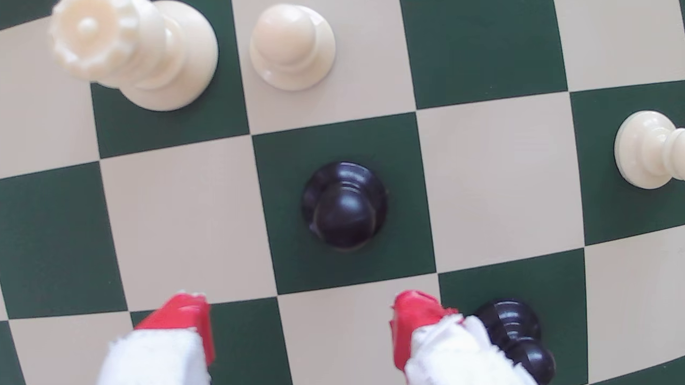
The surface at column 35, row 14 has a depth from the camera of 14 centimeters.
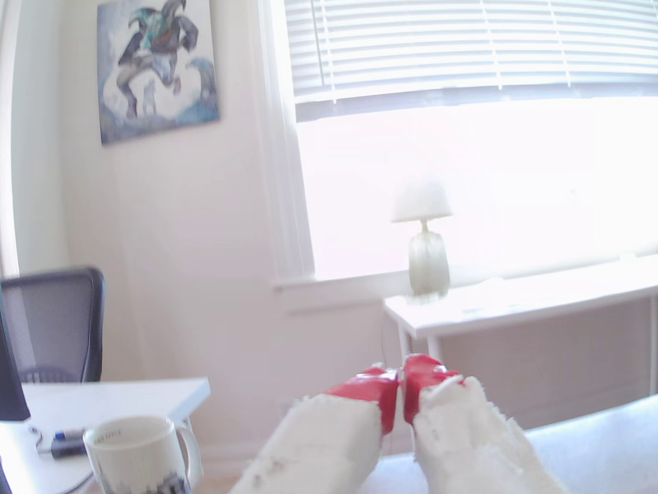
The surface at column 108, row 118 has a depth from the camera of 165 centimeters.
